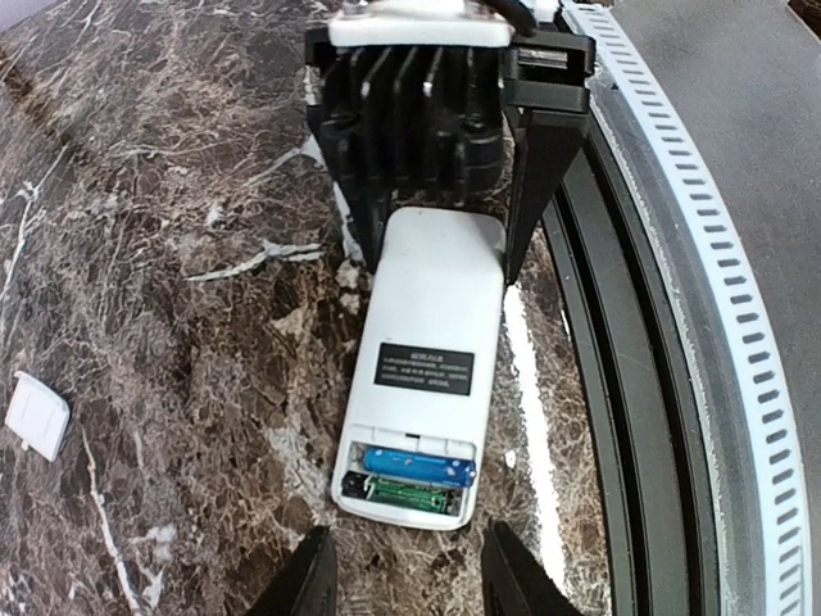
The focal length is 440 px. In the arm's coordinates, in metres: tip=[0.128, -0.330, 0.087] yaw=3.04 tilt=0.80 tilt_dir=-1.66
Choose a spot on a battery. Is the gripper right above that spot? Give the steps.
Battery: pixel (412, 463)
Going straight down, the gripper lands at: (411, 519)
Gap right in the picture ≈ 0.001 m
Gap up in the picture ≈ 0.021 m
Picture right, in the arm's axes = (cos(yaw), sin(yaw)) = (cos(3.04), sin(3.04)) = (-0.995, 0.101)
Picture up, in the arm's axes = (-sin(yaw), cos(yaw)) = (-0.101, -0.995)
Move = gap right × picture right + gap up × picture up = 0.001 × (-0.995, 0.101) + 0.021 × (-0.101, -0.995) = (-0.003, -0.021) m
Goal = tip + move = (0.128, -0.330) + (-0.003, -0.021) = (0.125, -0.351) m
Distance to move = √((-0.003)² + (-0.021)²) = 0.021 m
Lined up (within 0.02 m)? 0.021 ≥ 0.02, so no
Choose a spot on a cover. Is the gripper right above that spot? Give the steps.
Cover: pixel (37, 415)
Going straight down, the gripper lands at: (411, 519)
Gap right in the picture ≈ -0.201 m
Gap up in the picture ≈ 0.032 m
Picture right, in the arm's axes = (cos(yaw), sin(yaw)) = (cos(3.04), sin(3.04)) = (-0.995, 0.101)
Picture up, in the arm's axes = (-sin(yaw), cos(yaw)) = (-0.101, -0.995)
Move = gap right × picture right + gap up × picture up = -0.201 × (-0.995, 0.101) + 0.032 × (-0.101, -0.995) = (0.197, -0.052) m
Goal = tip + move = (0.128, -0.330) + (0.197, -0.052) = (0.325, -0.382) m
Distance to move = √(0.197² + (-0.052)²) = 0.204 m
Lined up (within 0.02 m)? 0.204 ≥ 0.02, so no
